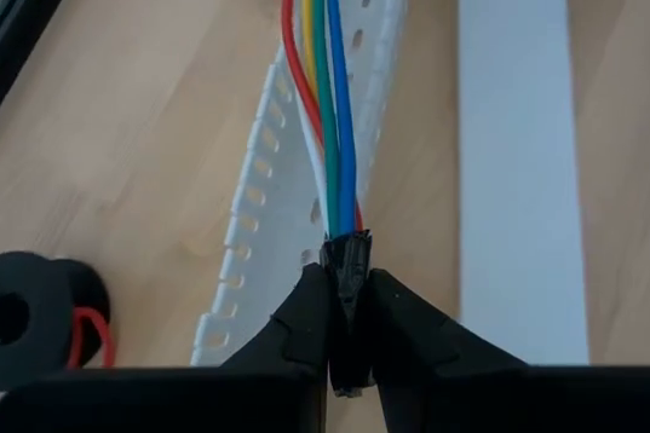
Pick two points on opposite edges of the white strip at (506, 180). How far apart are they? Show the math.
Actual size ≈ 5.0 cm
Endpoints: (461, 181), (576, 180)
Size in the image = √((576 − 461)² + (181 − 180)²) = 115 px
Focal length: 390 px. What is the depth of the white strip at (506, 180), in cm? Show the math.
Distance = focal length × actual size ÷ size in the image = 390 × 5.0 ÷ 115 = 17.0 cm
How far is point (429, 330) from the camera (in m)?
0.070
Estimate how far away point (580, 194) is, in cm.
17.9
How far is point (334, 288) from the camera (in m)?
0.092
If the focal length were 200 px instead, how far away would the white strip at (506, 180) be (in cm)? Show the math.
Distance = focal length × actual size ÷ size in the image = 200 × 5.0 ÷ 115 = 8.7 cm
